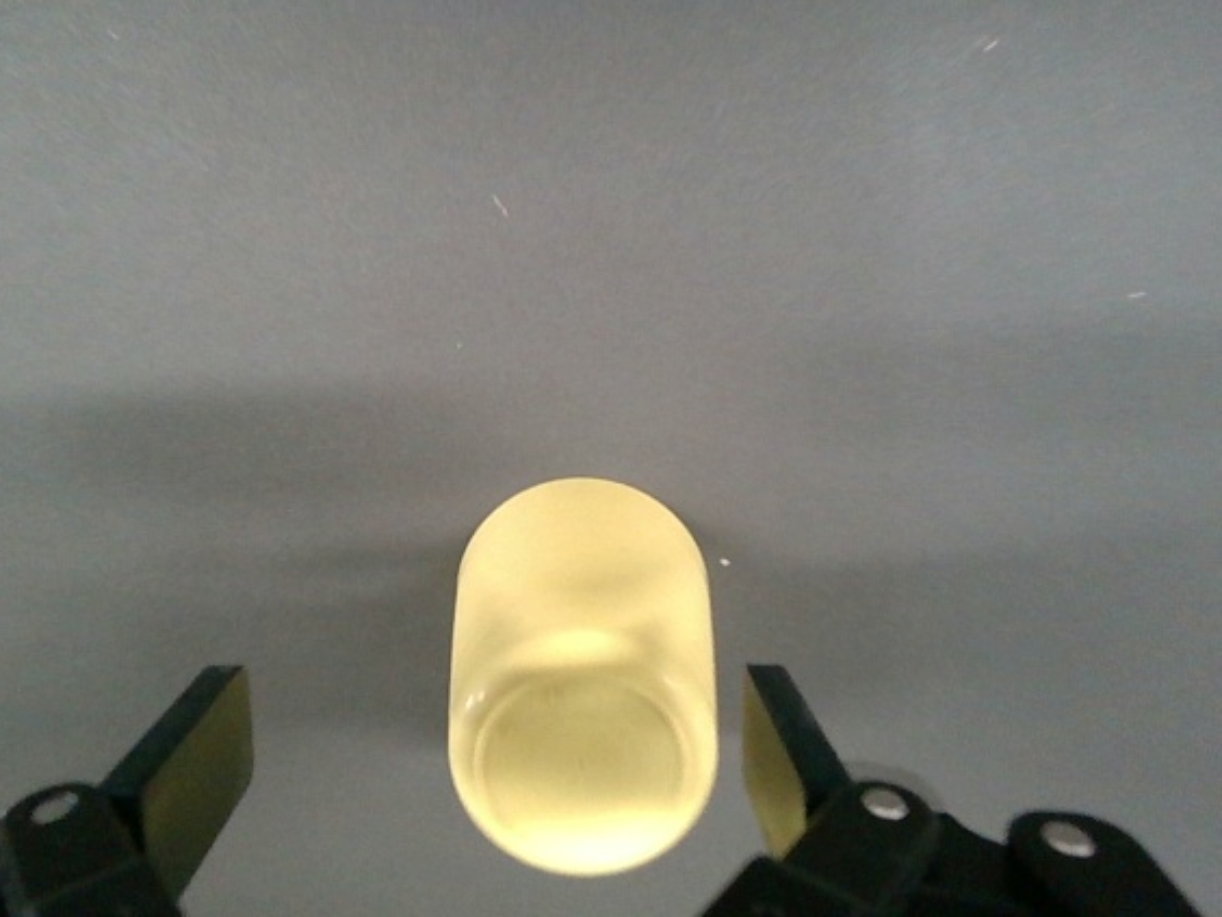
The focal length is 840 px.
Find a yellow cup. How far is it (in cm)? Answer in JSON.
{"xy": [583, 666], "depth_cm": 17.1}
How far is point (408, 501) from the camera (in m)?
0.25
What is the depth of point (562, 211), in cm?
23.3
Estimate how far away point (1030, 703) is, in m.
0.26
